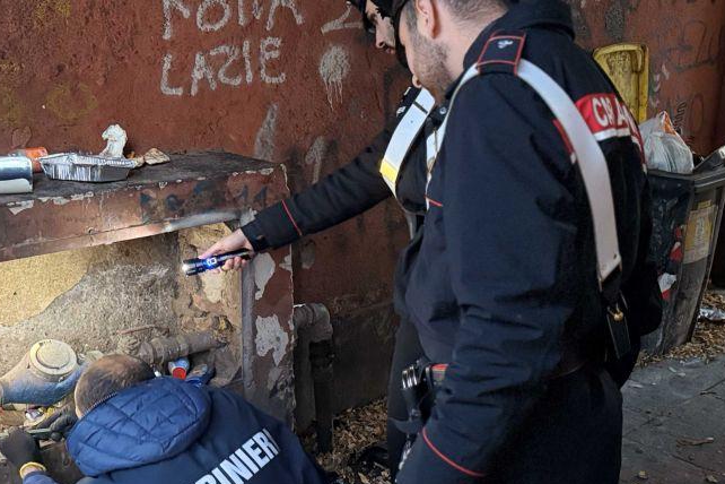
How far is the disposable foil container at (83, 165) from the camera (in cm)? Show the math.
Endpoints: (39, 161), (134, 169)
True size ≈ 30.7 cm
Apparent size = √((134 − 39)² + (169 − 161)²) = 95 px
Focal length ≈ 860 px
Depth = focal length × true size / apparent size = 860 × 30.7 / 95 = 277.9 cm
